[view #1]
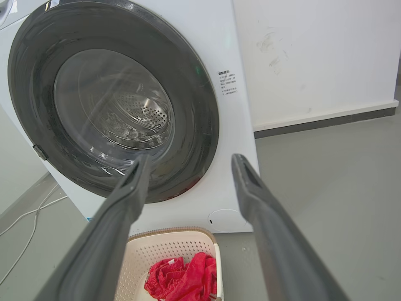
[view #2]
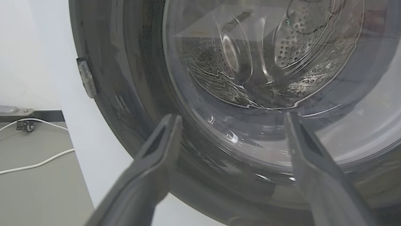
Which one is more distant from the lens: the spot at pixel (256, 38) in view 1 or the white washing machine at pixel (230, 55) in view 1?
The spot at pixel (256, 38) in view 1.
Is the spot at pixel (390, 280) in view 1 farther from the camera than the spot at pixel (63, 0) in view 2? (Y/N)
Y.
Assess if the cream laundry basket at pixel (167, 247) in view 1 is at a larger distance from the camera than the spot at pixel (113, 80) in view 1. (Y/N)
Y.
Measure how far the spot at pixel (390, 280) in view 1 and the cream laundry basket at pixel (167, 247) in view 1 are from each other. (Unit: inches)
Approximately 21.8 inches.
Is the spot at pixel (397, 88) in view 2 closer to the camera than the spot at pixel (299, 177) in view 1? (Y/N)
Y.
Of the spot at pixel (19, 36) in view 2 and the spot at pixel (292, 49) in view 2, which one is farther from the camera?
The spot at pixel (19, 36) in view 2.
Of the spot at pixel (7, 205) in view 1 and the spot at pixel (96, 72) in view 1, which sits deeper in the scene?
The spot at pixel (7, 205) in view 1.
